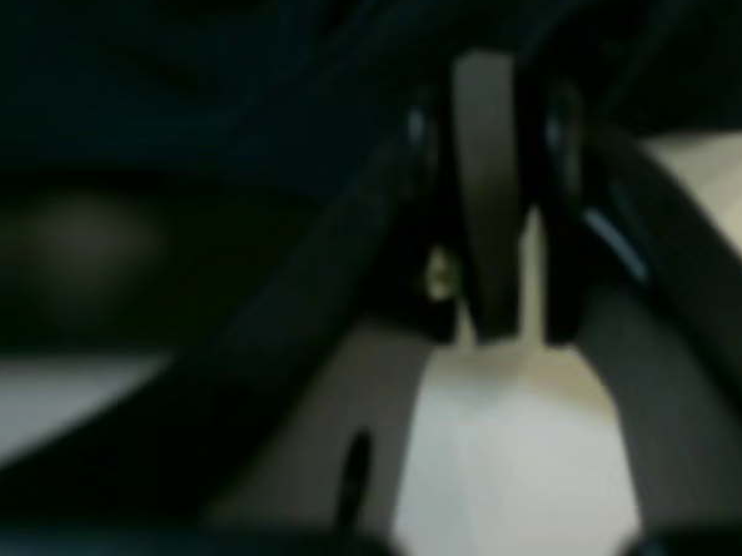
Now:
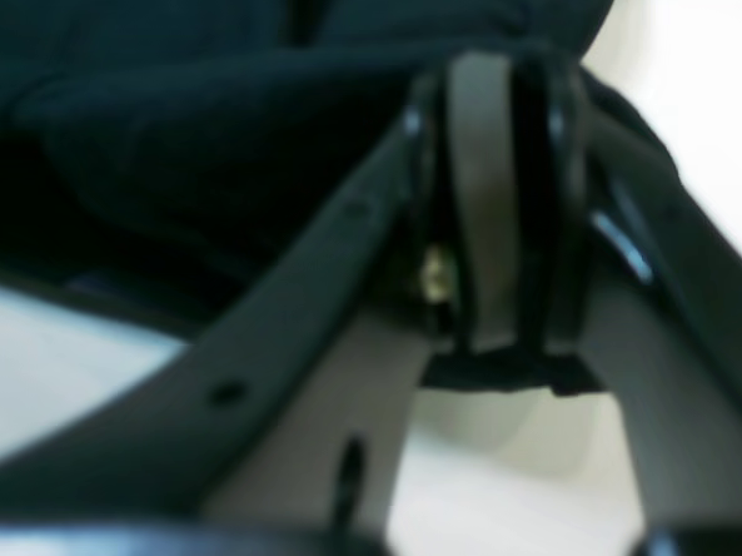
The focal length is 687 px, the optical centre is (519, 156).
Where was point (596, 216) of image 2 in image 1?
on the gripper
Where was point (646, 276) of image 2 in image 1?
on the gripper
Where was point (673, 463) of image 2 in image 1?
on the gripper
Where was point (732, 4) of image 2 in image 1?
out of view
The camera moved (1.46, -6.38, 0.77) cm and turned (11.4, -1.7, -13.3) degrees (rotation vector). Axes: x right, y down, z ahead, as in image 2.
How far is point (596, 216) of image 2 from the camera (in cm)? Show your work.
In image 1: it moves with the camera, so can't triangulate
Estimated depth ≈ 8.8 cm
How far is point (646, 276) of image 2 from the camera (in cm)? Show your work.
In image 1: it moves with the camera, so can't triangulate
Estimated depth ≈ 7.4 cm
